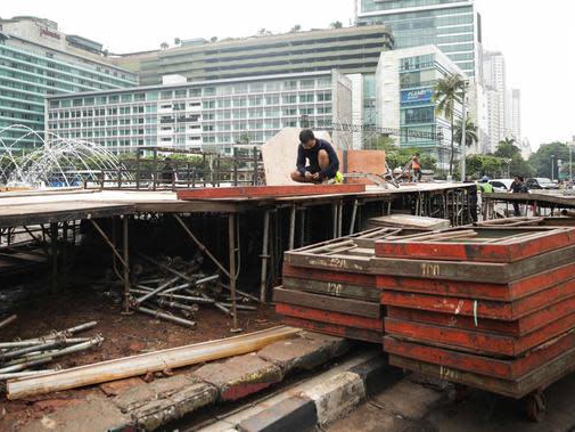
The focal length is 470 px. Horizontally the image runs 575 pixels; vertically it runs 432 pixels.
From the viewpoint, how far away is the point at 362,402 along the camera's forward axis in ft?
14.6

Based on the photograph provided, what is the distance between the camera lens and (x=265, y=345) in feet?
16.8

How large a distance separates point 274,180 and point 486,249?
7.91 metres

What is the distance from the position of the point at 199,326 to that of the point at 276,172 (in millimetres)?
5621

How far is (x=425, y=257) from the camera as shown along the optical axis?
3768 mm

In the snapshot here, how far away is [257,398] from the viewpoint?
417 centimetres

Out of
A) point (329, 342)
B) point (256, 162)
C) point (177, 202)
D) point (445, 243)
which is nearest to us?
point (445, 243)

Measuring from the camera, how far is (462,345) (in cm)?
357

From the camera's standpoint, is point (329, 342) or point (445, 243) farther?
point (329, 342)

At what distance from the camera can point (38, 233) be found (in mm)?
15234

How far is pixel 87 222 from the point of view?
11.4 metres

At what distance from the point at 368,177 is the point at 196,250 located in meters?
6.01

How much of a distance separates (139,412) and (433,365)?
228cm

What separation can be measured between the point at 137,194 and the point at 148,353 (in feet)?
23.2

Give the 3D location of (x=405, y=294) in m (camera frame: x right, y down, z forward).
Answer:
(0.97, 0.64, 3.88)

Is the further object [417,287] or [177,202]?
[177,202]

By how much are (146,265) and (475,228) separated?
16.8 ft

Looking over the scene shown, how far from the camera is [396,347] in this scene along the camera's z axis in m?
3.96

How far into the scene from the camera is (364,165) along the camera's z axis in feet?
56.3

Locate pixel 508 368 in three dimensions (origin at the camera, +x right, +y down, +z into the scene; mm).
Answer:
(1542, 1066, 3326)

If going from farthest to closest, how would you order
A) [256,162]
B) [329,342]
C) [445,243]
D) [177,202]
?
1. [256,162]
2. [177,202]
3. [329,342]
4. [445,243]

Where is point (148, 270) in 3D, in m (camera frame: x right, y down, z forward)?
(-2.26, 0.89, 7.61)
